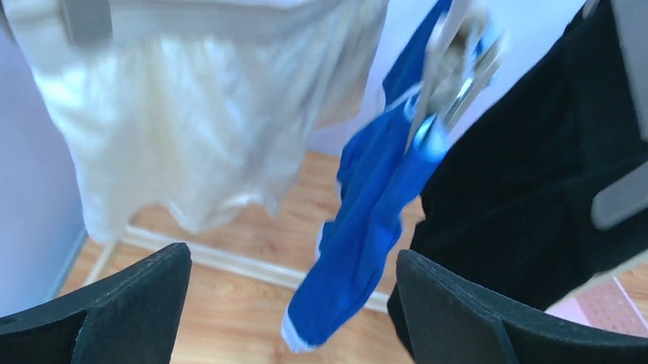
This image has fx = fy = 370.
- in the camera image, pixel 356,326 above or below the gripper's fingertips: Below.
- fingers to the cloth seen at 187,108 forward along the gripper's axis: 6 in.
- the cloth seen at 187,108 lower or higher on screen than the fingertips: Higher.
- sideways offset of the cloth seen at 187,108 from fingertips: Left: 3 in.
